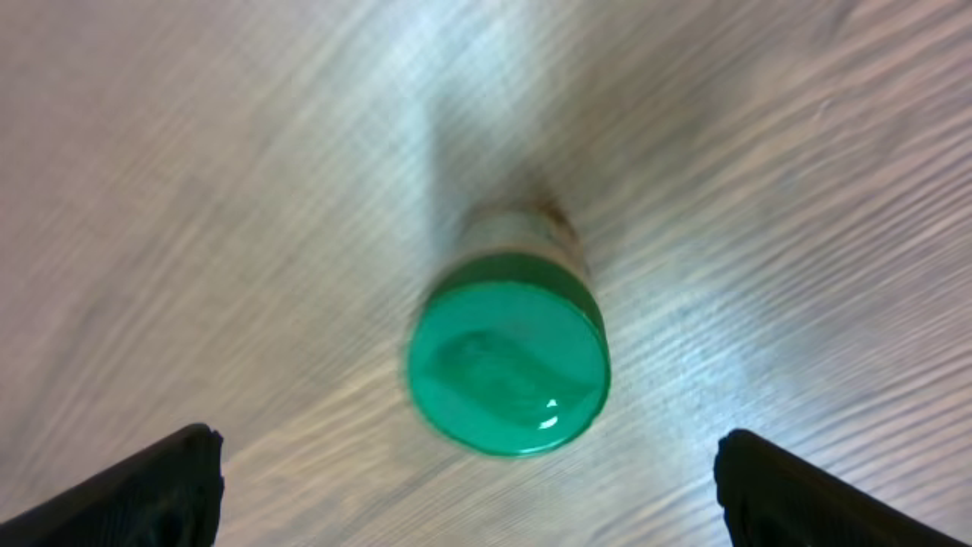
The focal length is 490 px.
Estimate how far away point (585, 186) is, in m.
0.216
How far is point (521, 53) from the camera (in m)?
0.199
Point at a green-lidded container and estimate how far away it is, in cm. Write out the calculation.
Location: (508, 369)
Opposite edges: (413, 336), (603, 328)
Apparent size = √((603 − 413)² + (336 − 328)²) = 190 px
True size ≈ 5.9 cm
Distance from the camera = focal length × true size ÷ apparent size = 490 × 5.9 ÷ 190 = 15.2 cm
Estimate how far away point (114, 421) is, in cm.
29.6
